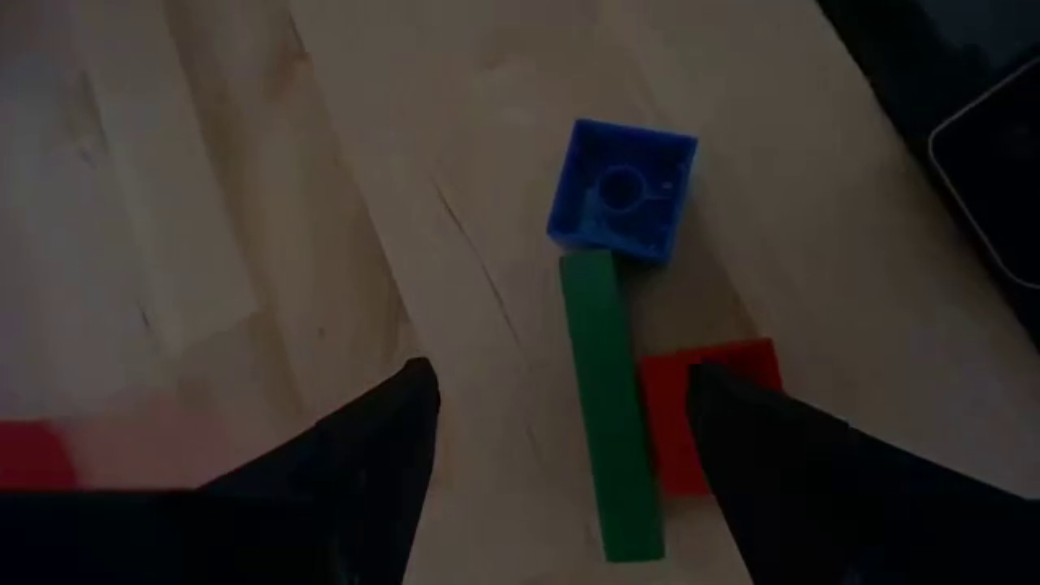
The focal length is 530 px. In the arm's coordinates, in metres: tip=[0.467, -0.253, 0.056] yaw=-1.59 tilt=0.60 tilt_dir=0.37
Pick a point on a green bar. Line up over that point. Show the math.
Green bar: pixel (613, 407)
Spot straight below the gripper: (585, 391)
Offset right in the picture ≈ 0.007 m
Offset up in the picture ≈ -0.004 m
Picture right, in the arm's axes = (cos(yaw), sin(yaw)) = (cos(-1.59), sin(-1.59)) = (-0.019, -1.000)
Picture up, in the arm's axes = (-sin(yaw), cos(yaw)) = (1.000, -0.019)
Move = offset right * picture right + offset up * picture up = 0.007 * (-0.019, -1.000) + (-0.004) * (1.000, -0.019) = (-0.004, -0.007) m
Target = tip + move = (0.467, -0.253) + (-0.004, -0.007) = (0.463, -0.260) m
Length of the move = sqrt((-0.004)^2 + (-0.007)^2) = 0.008 m
Lined up already (within 0.02 m)? 0.008 < 0.02, so yes
